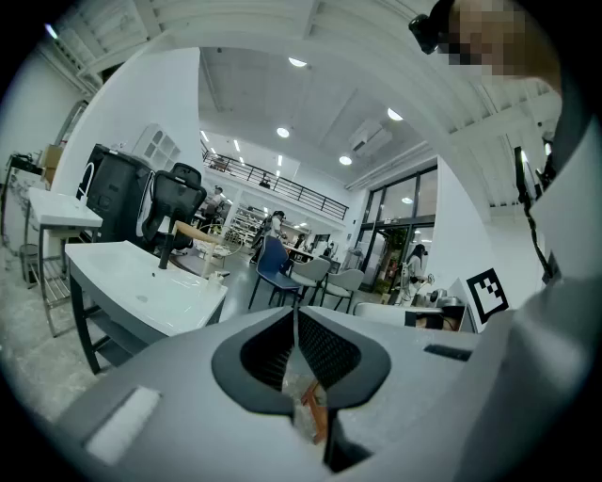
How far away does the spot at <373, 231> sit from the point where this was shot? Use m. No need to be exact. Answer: 5.2 m
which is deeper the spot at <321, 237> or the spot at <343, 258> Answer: The spot at <321, 237>
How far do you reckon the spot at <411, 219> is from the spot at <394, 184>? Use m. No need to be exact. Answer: 2.0 m
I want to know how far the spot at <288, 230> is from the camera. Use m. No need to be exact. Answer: 7.0 m
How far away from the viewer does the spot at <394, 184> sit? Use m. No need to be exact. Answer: 4.9 m
